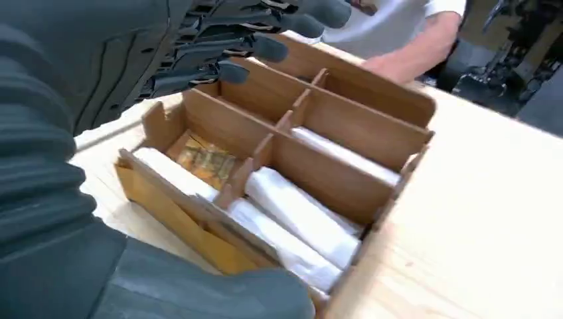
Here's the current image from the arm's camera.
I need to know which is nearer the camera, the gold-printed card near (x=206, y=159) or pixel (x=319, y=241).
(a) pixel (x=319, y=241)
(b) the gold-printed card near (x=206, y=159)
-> (a) pixel (x=319, y=241)
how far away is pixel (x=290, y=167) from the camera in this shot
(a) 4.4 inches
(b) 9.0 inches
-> (b) 9.0 inches
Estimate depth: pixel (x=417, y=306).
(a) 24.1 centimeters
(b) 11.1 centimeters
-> (a) 24.1 centimeters
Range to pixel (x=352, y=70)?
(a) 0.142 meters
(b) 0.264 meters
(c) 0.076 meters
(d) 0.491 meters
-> (b) 0.264 meters
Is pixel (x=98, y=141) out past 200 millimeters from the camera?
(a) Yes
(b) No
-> (a) Yes
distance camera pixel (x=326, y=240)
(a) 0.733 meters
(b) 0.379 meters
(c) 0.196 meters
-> (c) 0.196 meters
